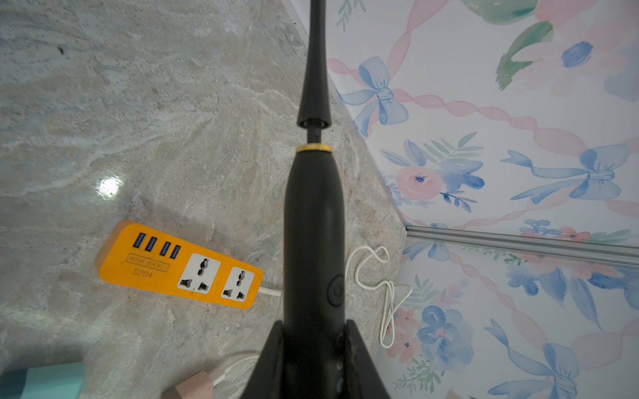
sensor-to-surface at column 341, row 59 distance: 416mm
sensor-to-black electric toothbrush near column 313, row 224 distance: 76mm
sensor-to-surface at column 62, row 68 distance: 179mm
sensor-to-surface at column 425, row 343 distance: 624mm
sensor-to-surface at column 73, row 253 distance: 188mm
sensor-to-surface at column 319, row 146 distance: 82mm
camera range to the surface at column 562, row 370: 472mm
the surface at column 397, row 23 depth from viewpoint: 339mm
